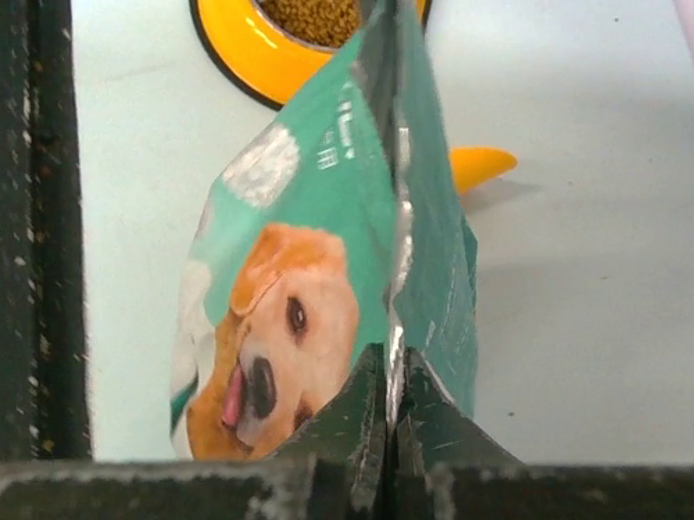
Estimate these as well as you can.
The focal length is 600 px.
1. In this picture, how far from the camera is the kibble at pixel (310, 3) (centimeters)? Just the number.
55.5
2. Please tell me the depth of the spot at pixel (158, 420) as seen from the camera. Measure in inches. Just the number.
16.9
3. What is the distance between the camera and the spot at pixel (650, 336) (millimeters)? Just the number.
578
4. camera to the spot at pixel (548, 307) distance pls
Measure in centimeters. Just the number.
55.3
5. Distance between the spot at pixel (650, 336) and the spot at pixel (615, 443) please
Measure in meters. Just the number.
0.121
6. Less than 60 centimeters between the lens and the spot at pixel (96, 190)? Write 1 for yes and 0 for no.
1
